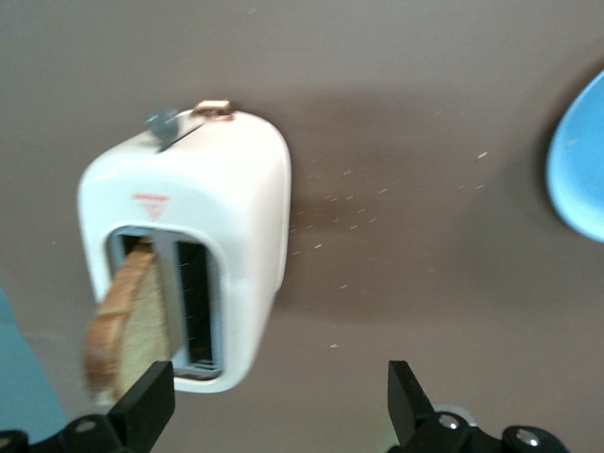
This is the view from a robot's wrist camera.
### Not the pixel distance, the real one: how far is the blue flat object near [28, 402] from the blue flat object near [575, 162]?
879 mm.

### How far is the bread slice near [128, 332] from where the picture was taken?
232 mm.

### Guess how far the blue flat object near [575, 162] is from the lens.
350 mm.

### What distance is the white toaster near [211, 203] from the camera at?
236 mm.

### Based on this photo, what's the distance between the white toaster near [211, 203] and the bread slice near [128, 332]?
98 mm.

